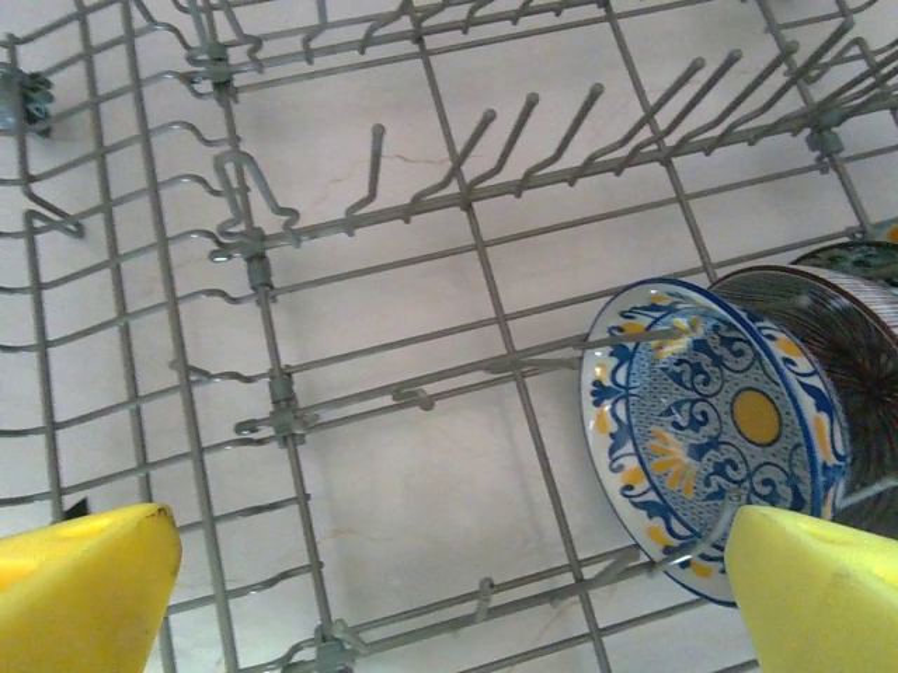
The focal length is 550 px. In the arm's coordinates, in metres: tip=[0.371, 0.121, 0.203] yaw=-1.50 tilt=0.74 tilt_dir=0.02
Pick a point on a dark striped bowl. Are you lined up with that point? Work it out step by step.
Dark striped bowl: at (856, 337)
Spot straight below the gripper: (432, 507)
Gap right in the picture ≈ 0.129 m
Gap up in the picture ≈ 0.054 m
Picture right, in the arm's axes = (cos(yaw), sin(yaw)) = (cos(-1.50), sin(-1.50)) = (0.071, -0.997)
Picture up, in the arm's axes = (-sin(yaw), cos(yaw)) = (0.997, 0.071)
Move = gap right × picture right + gap up × picture up = 0.129 × (0.071, -0.997) + 0.054 × (0.997, 0.071) = (0.063, -0.125) m
Goal = tip + move = (0.371, 0.121) + (0.063, -0.125) = (0.434, -0.004) m
Length of the move = √(0.063² + (-0.125)²) = 0.140 m
Lined up (within 0.02 m)? 0.140 ≥ 0.02, so no
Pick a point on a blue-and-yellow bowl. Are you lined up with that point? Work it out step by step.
Blue-and-yellow bowl: at (714, 421)
Spot straight below the gripper: (432, 507)
Gap right in the picture ≈ 0.124 m
Gap up in the picture ≈ 0.038 m
Picture right, in the arm's axes = (cos(yaw), sin(yaw)) = (cos(-1.50), sin(-1.50)) = (0.071, -0.997)
Picture up, in the arm's axes = (-sin(yaw), cos(yaw)) = (0.997, 0.071)
Move = gap right × picture right + gap up × picture up = 0.124 × (0.071, -0.997) + 0.038 × (0.997, 0.071) = (0.047, -0.121) m
Goal = tip + move = (0.371, 0.121) + (0.047, -0.121) = (0.418, 0.000) m
Length of the move = √(0.047² + (-0.121)²) = 0.130 m
Lined up (within 0.02 m)? 0.130 ≥ 0.02, so no
